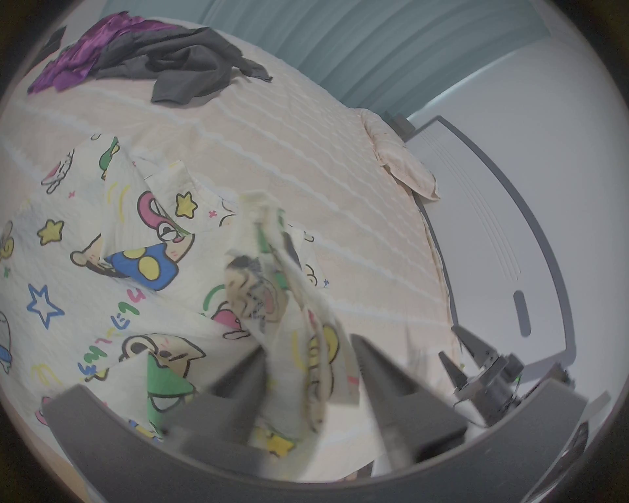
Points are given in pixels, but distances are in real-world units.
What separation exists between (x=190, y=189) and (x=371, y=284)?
0.847ft

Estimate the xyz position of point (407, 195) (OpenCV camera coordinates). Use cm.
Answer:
(43.9, -26.6, 71.7)

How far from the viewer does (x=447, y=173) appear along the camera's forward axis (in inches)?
27.07

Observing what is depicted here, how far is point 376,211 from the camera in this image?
0.377m

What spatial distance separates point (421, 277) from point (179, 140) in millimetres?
575

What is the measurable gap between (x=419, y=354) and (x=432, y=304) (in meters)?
0.207

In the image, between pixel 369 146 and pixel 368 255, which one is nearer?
pixel 368 255

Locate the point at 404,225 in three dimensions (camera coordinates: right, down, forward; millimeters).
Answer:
(279, -83, 488)

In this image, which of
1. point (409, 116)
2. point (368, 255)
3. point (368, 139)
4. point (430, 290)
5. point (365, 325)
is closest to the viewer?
point (365, 325)

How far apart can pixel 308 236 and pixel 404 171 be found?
2.226 feet

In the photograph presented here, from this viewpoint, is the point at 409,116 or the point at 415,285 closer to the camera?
the point at 415,285

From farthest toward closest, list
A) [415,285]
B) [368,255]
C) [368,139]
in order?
[368,139], [415,285], [368,255]

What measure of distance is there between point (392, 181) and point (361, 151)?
191mm

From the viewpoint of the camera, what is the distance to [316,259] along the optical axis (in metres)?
0.197

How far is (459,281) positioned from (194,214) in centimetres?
79.1

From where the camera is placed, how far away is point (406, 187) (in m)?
0.731

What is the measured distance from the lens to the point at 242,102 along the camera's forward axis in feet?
0.759

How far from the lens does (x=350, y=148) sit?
0.455 meters

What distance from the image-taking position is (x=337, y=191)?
294 mm

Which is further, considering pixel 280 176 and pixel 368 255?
pixel 368 255

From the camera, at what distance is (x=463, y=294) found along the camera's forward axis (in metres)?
0.502

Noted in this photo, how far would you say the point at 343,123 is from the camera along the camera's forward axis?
0.555m

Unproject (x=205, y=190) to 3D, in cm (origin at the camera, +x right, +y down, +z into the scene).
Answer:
(-9.9, -5.6, 13.3)
